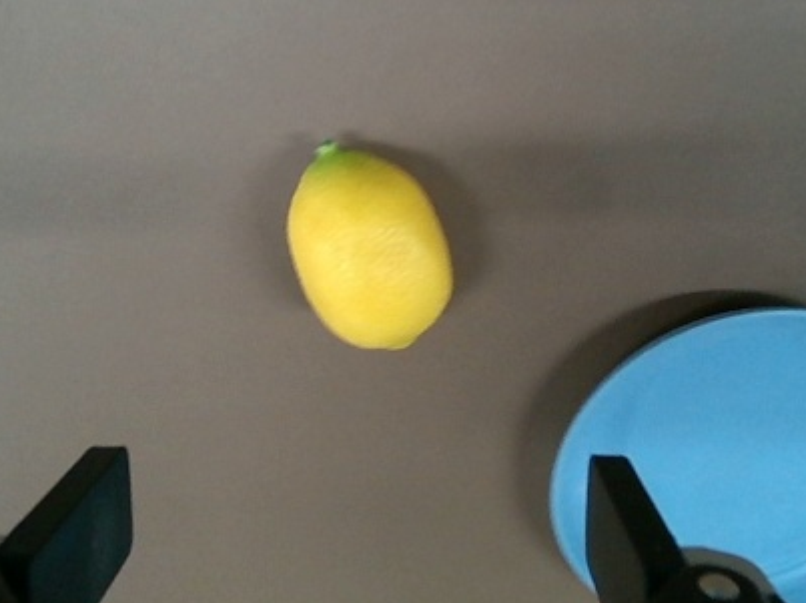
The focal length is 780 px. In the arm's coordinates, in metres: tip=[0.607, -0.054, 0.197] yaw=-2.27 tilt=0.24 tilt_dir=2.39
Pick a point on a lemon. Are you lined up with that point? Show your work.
Lemon: at (369, 249)
Going straight down, the gripper lands at: (386, 232)
Offset right in the image ≈ -0.007 m
Offset up in the image ≈ -0.006 m
Image right, in the arm's axes = (cos(yaw), sin(yaw)) = (cos(-2.27), sin(-2.27)) = (-0.644, -0.765)
Image up, in the arm's axes = (-sin(yaw), cos(yaw)) = (0.765, -0.644)
Move = offset right * image right + offset up * image up = -0.007 * (-0.644, -0.765) + (-0.006) * (0.765, -0.644) = (0.000, 0.009) m
Target = tip + move = (0.607, -0.054) + (0.000, 0.009) = (0.607, -0.045) m
Distance to move = sqrt(0.000^2 + 0.009^2) = 0.009 m
Lined up (within 0.02 m)? 0.009 < 0.02, so yes
